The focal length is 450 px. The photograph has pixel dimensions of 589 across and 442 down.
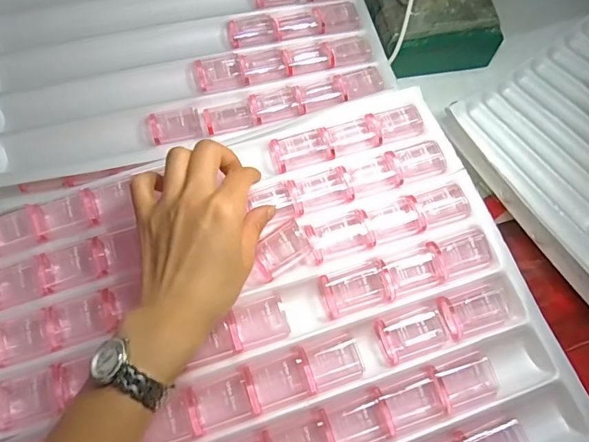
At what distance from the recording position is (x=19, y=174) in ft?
1.369

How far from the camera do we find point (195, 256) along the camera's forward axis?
264 mm

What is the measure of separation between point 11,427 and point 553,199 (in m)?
0.455

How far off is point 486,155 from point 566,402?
0.669 ft

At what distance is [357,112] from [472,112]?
0.375 feet

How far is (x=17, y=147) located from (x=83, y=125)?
77 millimetres

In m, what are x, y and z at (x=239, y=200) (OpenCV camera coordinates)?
(-0.035, -0.013, 0.283)

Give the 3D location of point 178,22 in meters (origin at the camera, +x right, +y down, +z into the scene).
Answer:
(-0.141, -0.240, 0.534)

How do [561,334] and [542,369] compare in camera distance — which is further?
[561,334]

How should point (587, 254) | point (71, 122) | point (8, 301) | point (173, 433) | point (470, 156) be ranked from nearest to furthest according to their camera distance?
point (173, 433)
point (8, 301)
point (587, 254)
point (470, 156)
point (71, 122)

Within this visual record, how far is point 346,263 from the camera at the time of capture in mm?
345

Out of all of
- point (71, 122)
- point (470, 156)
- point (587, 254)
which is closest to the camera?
point (587, 254)

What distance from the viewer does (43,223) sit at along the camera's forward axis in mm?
346

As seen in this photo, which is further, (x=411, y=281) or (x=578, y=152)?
(x=578, y=152)

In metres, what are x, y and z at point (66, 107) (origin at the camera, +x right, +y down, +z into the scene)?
(-0.244, -0.121, 0.471)

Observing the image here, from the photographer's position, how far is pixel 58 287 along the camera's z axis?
33.4cm

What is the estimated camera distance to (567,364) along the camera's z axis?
0.328m

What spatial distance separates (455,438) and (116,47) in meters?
0.507

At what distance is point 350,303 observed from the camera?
33.6 centimetres

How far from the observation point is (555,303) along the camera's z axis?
0.423 metres

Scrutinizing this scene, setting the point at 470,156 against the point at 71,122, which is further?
the point at 71,122

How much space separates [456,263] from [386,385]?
10.4 cm

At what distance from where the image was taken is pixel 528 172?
1.353ft
